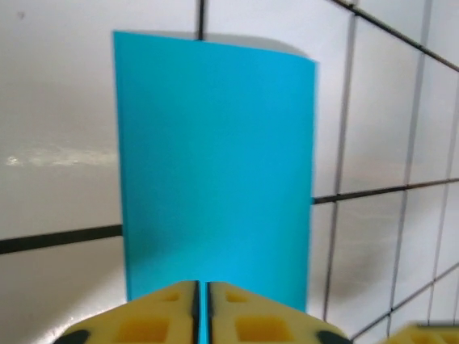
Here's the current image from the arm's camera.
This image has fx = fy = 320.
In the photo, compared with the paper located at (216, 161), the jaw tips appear lower.
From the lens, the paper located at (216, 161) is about 12.0 cm away.
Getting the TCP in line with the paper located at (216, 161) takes 0.5 cm to the right and 2.5 cm up.
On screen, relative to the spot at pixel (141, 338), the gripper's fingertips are higher.
